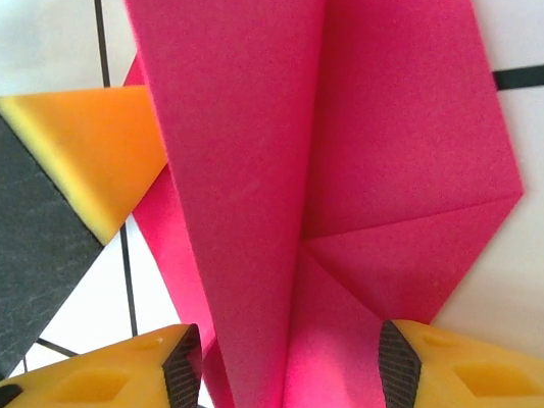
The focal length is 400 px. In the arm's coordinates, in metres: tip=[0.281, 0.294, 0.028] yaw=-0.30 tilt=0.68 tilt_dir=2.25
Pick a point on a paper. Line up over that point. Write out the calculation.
Paper: pixel (333, 128)
Going straight down, the gripper lands at: (318, 322)
Error right in the picture ≈ 0.005 m
Error up in the picture ≈ 0.049 m
Picture right, in the arm's axes = (cos(yaw), sin(yaw)) = (cos(-0.30), sin(-0.30)) = (0.955, -0.296)
Picture up, in the arm's axes = (-sin(yaw), cos(yaw)) = (0.296, 0.955)
Move = error right · picture right + error up · picture up = 0.005 · (0.955, -0.296) + 0.049 · (0.296, 0.955) = (0.019, 0.045) m
New position = tip + move = (0.281, 0.294) + (0.019, 0.045) = (0.300, 0.339) m
Distance to move = √(0.019² + 0.045²) = 0.049 m
Lined up to begin with (within 0.02 m)? 0.049 ≥ 0.02, so no
